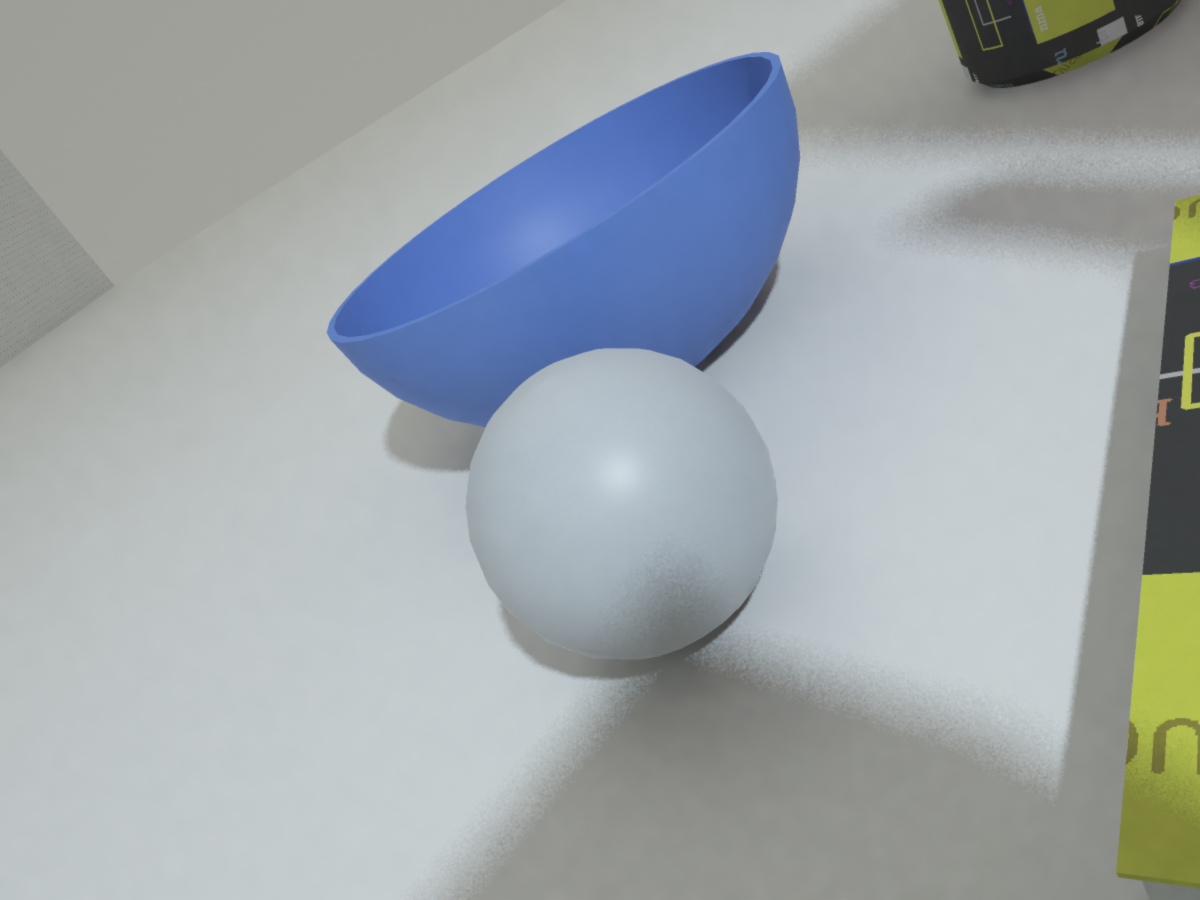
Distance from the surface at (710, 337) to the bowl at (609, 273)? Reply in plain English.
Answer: distance from the bowl at (609, 273) to the surface at (710, 337) is roughly 5.5 cm
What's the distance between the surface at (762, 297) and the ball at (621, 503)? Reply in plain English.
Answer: From the surface at (762, 297) to the ball at (621, 503) it is 19.4 cm.
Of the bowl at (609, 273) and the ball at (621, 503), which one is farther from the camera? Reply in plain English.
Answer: Depth comparison of the ball at (621, 503) and the bowl at (609, 273): the farther is the bowl.
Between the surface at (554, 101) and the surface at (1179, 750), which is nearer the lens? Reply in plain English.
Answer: The nearer to the camera, of the surface at (1179, 750) and the surface at (554, 101), is the surface at (1179, 750).
